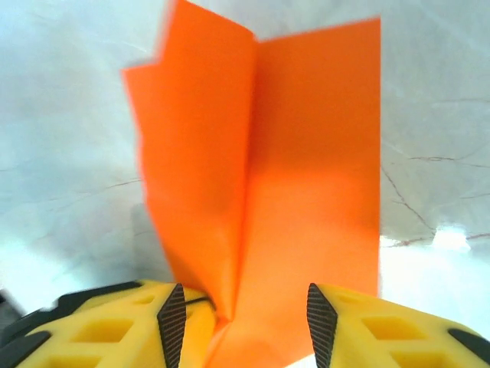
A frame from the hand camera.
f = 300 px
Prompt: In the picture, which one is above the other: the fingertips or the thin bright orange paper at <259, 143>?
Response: the thin bright orange paper at <259, 143>

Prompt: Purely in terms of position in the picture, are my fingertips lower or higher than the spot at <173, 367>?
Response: higher

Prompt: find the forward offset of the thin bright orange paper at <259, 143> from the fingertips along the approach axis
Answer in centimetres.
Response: 3.9

